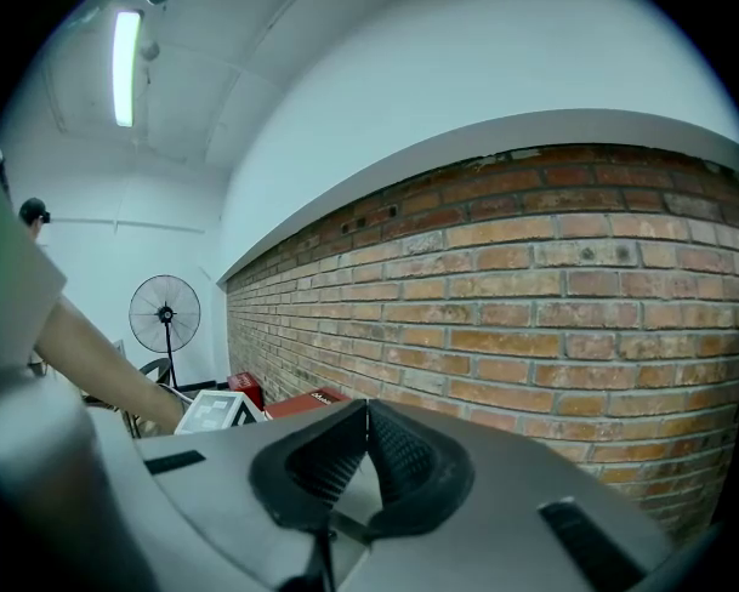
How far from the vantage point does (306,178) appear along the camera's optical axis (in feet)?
1.794

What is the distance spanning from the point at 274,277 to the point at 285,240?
0.715ft

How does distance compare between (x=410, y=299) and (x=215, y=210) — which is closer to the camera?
(x=410, y=299)

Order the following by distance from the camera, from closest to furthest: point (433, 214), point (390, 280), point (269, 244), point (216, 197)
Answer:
point (433, 214) → point (390, 280) → point (269, 244) → point (216, 197)

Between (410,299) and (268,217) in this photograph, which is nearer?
(410,299)

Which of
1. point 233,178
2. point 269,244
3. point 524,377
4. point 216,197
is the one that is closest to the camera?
point 524,377

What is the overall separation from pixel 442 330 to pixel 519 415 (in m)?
0.253

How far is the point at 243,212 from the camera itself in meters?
1.113

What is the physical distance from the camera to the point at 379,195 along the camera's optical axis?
0.531 m

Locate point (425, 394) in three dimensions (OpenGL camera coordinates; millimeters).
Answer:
(139, -245, -407)

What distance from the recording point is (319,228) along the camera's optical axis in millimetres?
719

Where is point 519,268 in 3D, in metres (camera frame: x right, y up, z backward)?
(0.295, 0.057, -0.299)

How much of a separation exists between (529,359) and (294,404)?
24.94 inches

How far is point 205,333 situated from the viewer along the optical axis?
1.840m

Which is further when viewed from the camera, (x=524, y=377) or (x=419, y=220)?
(x=419, y=220)

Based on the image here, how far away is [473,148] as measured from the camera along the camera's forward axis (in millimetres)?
289

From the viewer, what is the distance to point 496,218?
32.8cm

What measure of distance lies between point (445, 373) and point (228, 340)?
2.522m

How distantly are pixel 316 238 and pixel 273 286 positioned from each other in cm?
45.6

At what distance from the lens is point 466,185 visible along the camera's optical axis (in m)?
0.368

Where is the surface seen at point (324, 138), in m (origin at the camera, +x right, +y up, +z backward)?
(-0.151, 0.531, -0.505)

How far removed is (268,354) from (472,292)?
3.699 ft

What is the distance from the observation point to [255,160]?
44.02 inches
